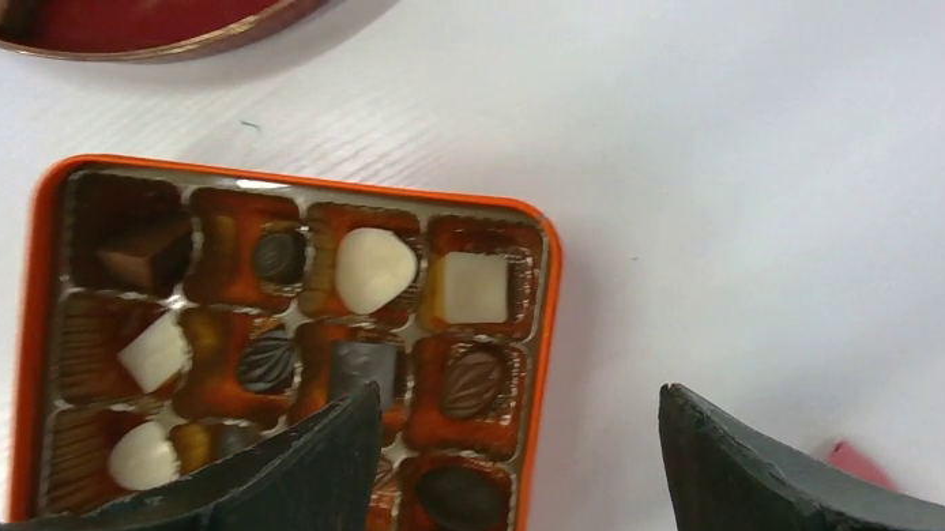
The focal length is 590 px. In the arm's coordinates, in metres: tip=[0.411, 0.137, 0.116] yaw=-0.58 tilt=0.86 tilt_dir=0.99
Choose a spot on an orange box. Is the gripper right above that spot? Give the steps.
Orange box: pixel (108, 196)
Going straight down, the gripper lands at: (519, 372)
Error right in the picture ≈ -0.149 m
Error up in the picture ≈ 0.063 m
Picture right, in the arm's axes = (cos(yaw), sin(yaw)) = (cos(-0.58), sin(-0.58)) = (0.836, -0.548)
Picture up, in the arm's axes = (-sin(yaw), cos(yaw)) = (0.548, 0.836)
Move = error right * picture right + error up * picture up = -0.149 * (0.836, -0.548) + 0.063 * (0.548, 0.836) = (-0.090, 0.134) m
New position = tip + move = (0.411, 0.137) + (-0.090, 0.134) = (0.321, 0.271) m
Length of the move = sqrt((-0.090)^2 + 0.134^2) = 0.161 m
Lined up (within 0.02 m)? 0.161 >= 0.02, so no
